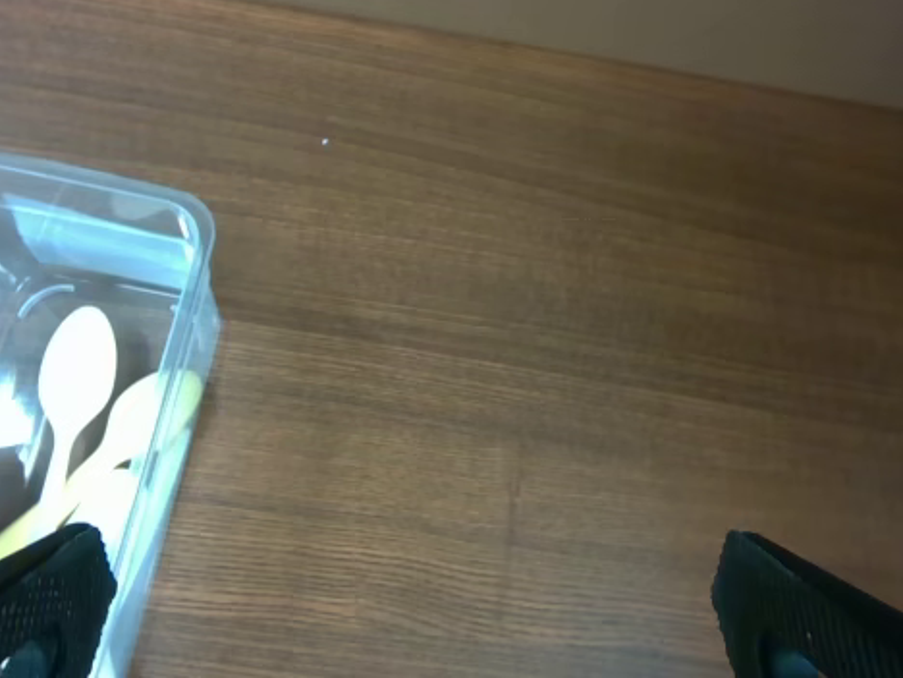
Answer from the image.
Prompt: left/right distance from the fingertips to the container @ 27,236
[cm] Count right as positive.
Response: -19.3

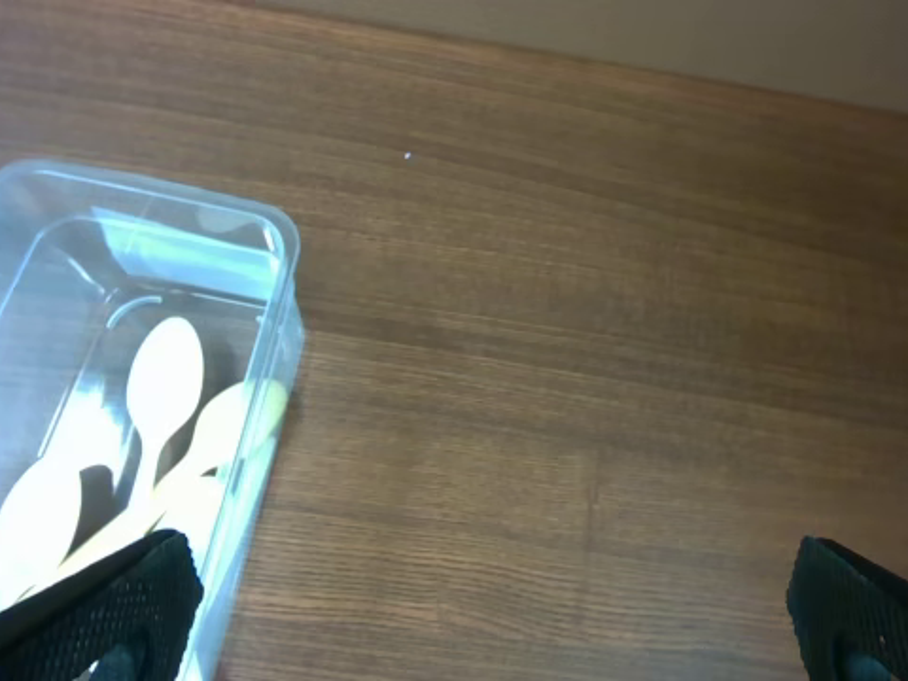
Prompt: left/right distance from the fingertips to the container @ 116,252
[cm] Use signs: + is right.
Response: -19.5

